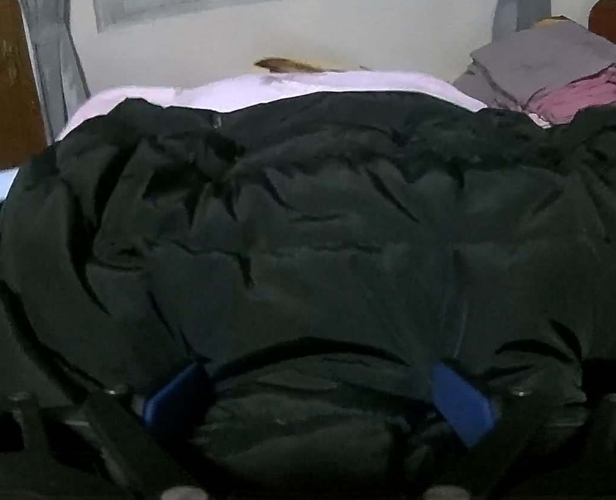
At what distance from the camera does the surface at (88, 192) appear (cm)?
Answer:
~18.5 centimetres
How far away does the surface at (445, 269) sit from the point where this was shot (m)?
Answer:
~0.146 metres
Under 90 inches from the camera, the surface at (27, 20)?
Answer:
yes
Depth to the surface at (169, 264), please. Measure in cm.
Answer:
~15.3 centimetres
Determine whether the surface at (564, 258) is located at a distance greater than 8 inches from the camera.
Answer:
no
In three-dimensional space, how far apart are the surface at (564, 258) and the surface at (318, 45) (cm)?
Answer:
~161.4 centimetres
